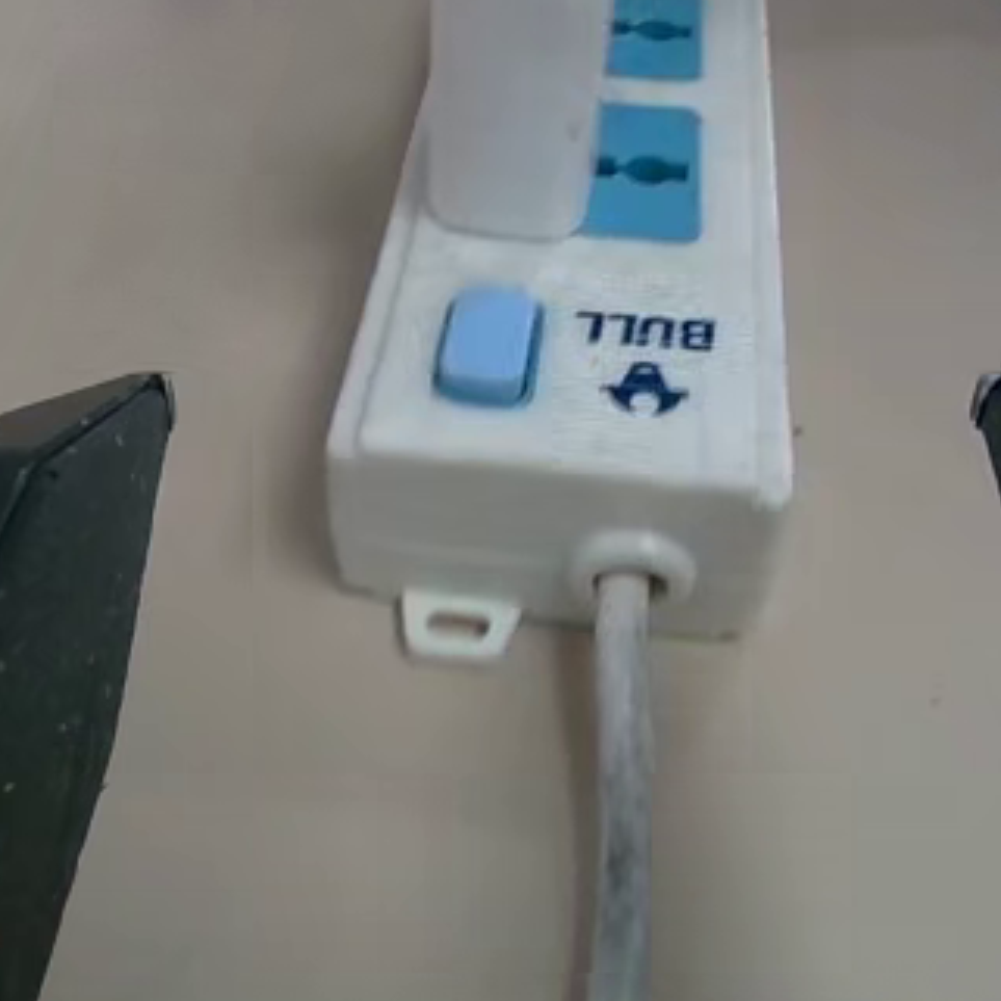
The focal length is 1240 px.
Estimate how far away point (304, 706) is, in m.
0.162
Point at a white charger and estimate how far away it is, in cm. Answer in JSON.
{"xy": [525, 29], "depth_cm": 15.4}
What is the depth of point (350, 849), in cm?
14.8
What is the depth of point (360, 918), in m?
0.142
